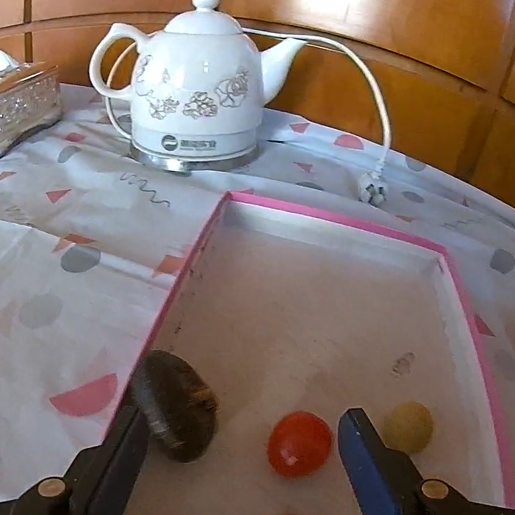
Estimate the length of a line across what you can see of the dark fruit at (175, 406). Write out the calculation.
Physical size ≈ 4.5 cm
Edge pixels: (139, 362), (209, 446)
Size in pixels = √((209 − 139)² + (446 − 362)²) = 109 px
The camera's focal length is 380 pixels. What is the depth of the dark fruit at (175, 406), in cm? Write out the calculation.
Depth = focal length × physical size ÷ size in pixels = 380 × 4.5 ÷ 109 = 15.7 cm
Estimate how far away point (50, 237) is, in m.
0.26
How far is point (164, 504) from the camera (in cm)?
14.5
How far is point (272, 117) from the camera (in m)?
0.45
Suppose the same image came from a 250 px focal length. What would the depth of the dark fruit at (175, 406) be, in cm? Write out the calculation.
Depth = focal length × physical size ÷ size in pixels = 250 × 4.5 ÷ 109 = 10.3 cm
